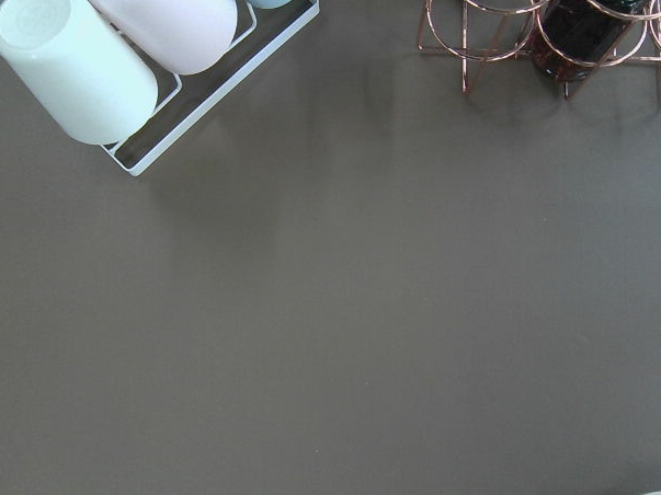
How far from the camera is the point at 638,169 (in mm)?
433

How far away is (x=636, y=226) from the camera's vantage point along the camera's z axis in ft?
1.388

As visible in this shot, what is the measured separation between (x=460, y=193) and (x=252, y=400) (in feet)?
0.793

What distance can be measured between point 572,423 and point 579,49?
0.294 m

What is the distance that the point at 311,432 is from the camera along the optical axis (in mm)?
398

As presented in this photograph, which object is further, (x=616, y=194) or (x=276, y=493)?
(x=616, y=194)

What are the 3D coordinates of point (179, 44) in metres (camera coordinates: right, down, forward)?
(-0.102, -0.137, 0.348)

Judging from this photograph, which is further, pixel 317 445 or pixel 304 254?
pixel 304 254

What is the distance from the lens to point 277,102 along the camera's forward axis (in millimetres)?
451

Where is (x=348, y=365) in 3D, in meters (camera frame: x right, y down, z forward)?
(0.014, 0.094, 0.407)

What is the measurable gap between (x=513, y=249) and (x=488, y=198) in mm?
47

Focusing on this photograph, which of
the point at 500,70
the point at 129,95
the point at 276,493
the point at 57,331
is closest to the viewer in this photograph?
the point at 129,95

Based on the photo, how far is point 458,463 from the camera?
391mm

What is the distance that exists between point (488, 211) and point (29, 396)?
40.2 centimetres

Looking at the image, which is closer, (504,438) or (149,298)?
(504,438)

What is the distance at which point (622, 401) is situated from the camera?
1.302 feet

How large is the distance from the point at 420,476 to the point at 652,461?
0.597ft

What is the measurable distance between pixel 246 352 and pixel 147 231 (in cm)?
13.1

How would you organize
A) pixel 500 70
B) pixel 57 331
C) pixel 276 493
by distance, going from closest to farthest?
pixel 276 493, pixel 57 331, pixel 500 70

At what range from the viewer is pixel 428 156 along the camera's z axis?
0.439 m

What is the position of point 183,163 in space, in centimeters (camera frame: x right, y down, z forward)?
(-12.6, -7.2, 44.2)

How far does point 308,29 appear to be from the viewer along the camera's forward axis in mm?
464

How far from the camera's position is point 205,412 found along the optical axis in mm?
402
